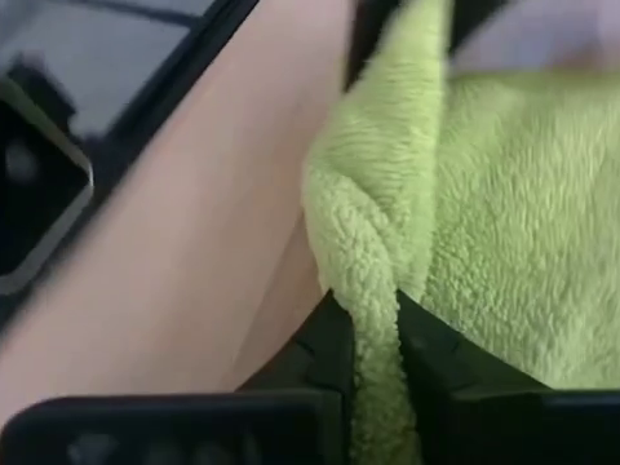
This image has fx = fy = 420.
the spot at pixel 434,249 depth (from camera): 11.8 cm
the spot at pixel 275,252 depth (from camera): 12.6 cm
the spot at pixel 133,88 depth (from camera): 16.5 cm
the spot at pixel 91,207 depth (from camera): 13.7 cm
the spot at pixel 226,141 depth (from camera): 14.8 cm
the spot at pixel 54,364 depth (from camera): 11.6 cm
